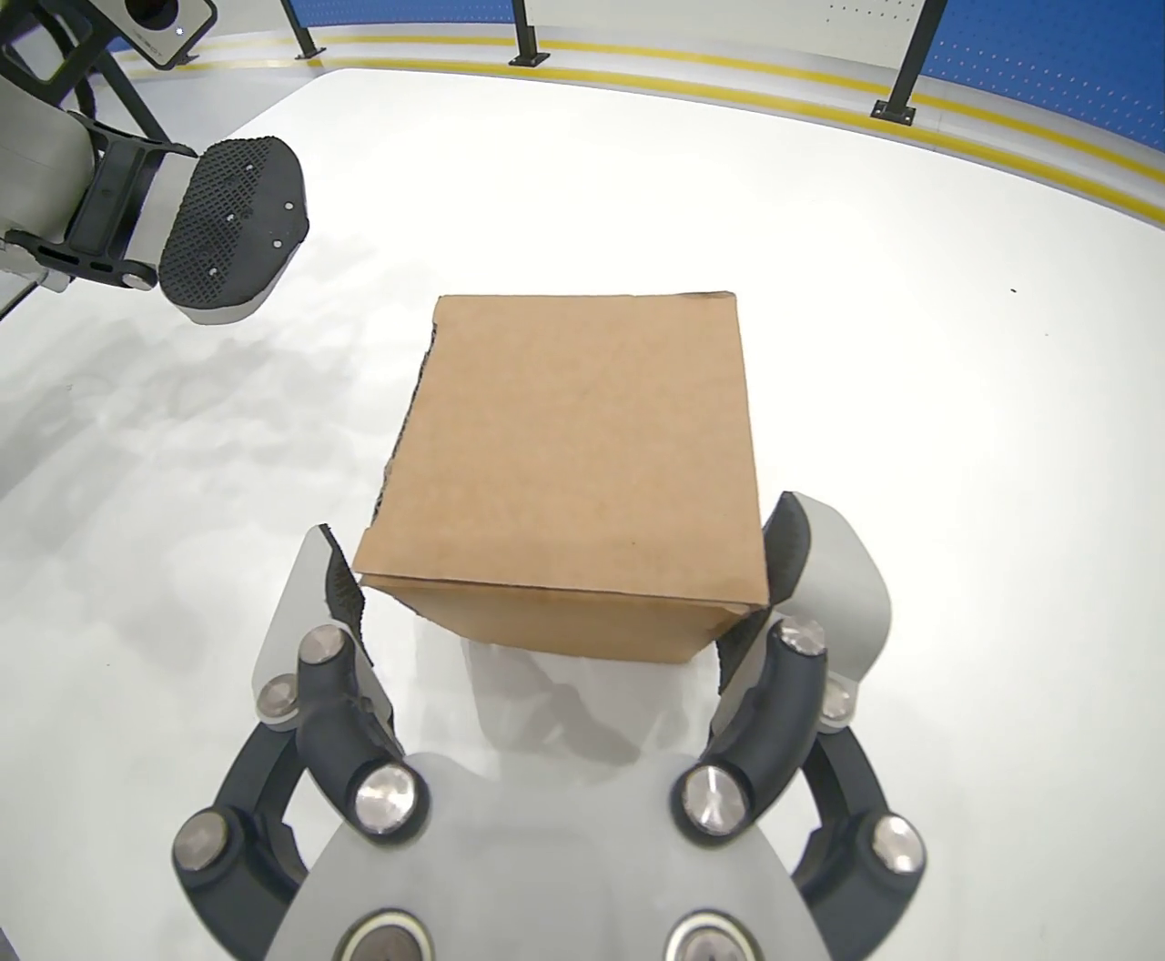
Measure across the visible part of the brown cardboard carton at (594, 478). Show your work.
Real span ≈ 8.1 cm
Endpoints: (383, 482), (756, 476)
Span in the image = sqrt((756 - 383)^2 + (482 - 476)^2) = 373 px
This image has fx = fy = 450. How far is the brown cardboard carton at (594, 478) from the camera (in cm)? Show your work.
Distance = focal length * real span / span in the image = 450 * 8.1 / 373 = 9.8 cm
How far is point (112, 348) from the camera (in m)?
0.252
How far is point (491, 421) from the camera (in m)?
0.103
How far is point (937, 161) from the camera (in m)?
0.285
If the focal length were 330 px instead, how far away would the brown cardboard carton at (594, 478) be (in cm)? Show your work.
Distance = focal length * real span / span in the image = 330 * 8.1 / 373 = 7.2 cm
